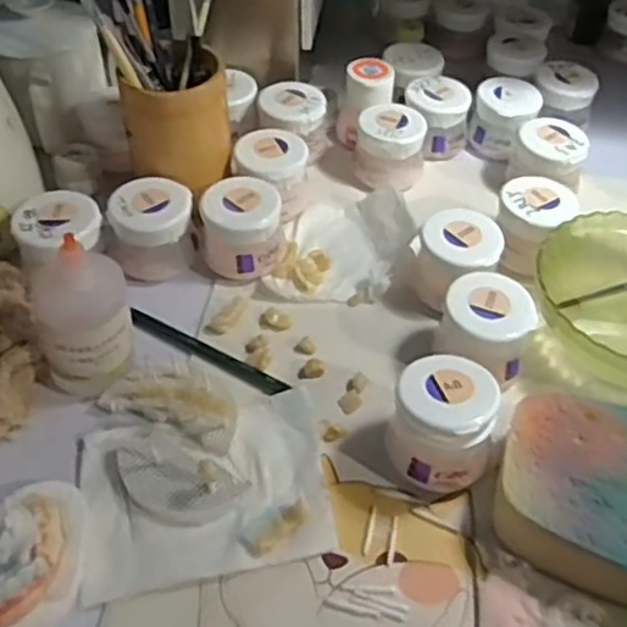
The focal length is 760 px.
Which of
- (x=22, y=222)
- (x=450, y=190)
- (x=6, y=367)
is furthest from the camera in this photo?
(x=450, y=190)

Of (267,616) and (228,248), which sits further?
(228,248)

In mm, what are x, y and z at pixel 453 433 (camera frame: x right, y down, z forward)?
(66, 55, 360)

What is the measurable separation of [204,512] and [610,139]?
0.488 metres

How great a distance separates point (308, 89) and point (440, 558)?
350 mm

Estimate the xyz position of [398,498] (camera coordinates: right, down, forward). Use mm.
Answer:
(44, 93, 399)

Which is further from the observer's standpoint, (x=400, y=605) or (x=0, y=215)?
(x=0, y=215)

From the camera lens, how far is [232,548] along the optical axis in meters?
0.380

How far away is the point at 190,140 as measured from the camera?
1.603ft

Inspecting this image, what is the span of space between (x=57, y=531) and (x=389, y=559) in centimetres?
15.6

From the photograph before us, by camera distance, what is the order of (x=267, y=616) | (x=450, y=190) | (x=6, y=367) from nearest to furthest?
(x=267, y=616)
(x=6, y=367)
(x=450, y=190)

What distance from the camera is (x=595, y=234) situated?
48.1cm

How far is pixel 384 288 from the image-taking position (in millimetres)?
478

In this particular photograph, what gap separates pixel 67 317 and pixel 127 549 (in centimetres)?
11.6

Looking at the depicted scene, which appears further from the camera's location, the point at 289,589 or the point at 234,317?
the point at 234,317

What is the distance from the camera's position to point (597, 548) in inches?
13.57

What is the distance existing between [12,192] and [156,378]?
0.167 metres

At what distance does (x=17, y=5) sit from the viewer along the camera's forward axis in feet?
1.756

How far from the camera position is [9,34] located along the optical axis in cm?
52.2

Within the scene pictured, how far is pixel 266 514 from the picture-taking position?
38.8cm

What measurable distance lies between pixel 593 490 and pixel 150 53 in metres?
0.359

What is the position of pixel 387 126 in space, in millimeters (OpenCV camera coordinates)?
(54, -136, 537)

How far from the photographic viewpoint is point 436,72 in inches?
23.56
